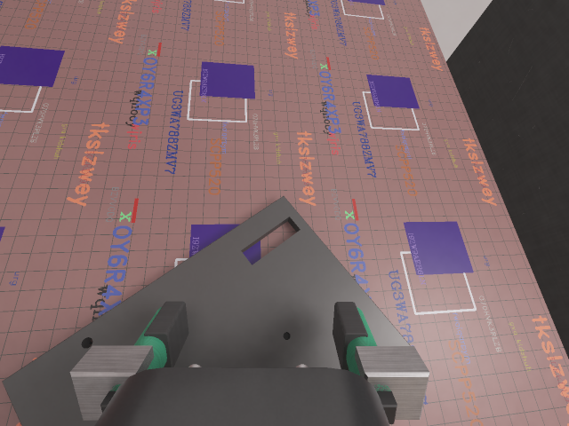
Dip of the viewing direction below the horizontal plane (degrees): 65
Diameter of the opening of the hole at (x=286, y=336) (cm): 0.4
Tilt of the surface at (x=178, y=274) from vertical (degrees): 90
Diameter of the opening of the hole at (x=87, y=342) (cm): 0.5
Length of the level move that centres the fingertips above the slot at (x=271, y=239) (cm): 4.9
